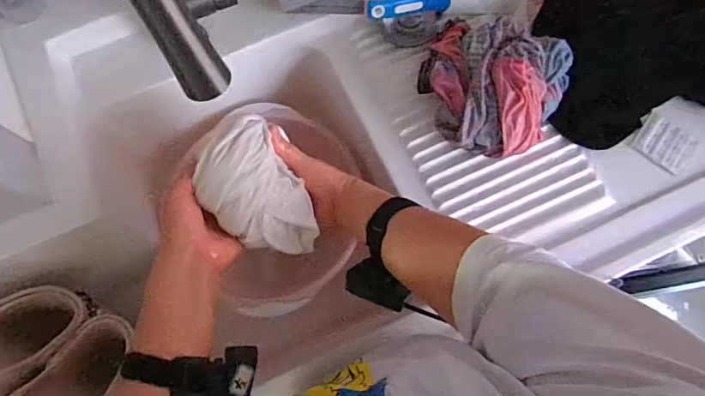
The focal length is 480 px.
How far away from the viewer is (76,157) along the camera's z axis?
564 millimetres

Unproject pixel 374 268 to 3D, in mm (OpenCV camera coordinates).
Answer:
(23, 75, 509)

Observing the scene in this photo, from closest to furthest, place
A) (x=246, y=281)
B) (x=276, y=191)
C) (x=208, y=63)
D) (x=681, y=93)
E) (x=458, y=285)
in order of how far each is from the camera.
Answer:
1. (x=208, y=63)
2. (x=458, y=285)
3. (x=276, y=191)
4. (x=681, y=93)
5. (x=246, y=281)

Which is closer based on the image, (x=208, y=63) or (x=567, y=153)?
(x=208, y=63)

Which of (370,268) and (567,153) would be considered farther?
(567,153)

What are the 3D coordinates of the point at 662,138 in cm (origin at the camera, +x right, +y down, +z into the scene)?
(38.0, -7.3, 59.2)

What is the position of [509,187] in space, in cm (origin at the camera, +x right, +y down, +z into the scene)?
(18.7, -1.3, 57.4)

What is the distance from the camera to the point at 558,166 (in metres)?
0.589

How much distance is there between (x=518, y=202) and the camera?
1.899 ft

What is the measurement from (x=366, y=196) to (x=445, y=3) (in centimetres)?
27.8

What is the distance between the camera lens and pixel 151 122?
66.4cm

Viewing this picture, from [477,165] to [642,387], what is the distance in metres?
0.356

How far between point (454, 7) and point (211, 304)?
1.524ft

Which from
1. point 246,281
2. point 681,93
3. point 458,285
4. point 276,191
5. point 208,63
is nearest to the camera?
point 208,63

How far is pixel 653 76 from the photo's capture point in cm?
57.6

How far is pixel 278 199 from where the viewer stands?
490mm

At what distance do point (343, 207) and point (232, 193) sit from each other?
0.137 meters

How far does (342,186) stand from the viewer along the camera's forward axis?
54.4 cm

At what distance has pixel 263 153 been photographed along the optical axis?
18.99 inches

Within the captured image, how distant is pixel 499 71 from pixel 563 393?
36.4cm

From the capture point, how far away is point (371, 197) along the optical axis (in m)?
0.543

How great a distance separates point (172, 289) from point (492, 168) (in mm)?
374
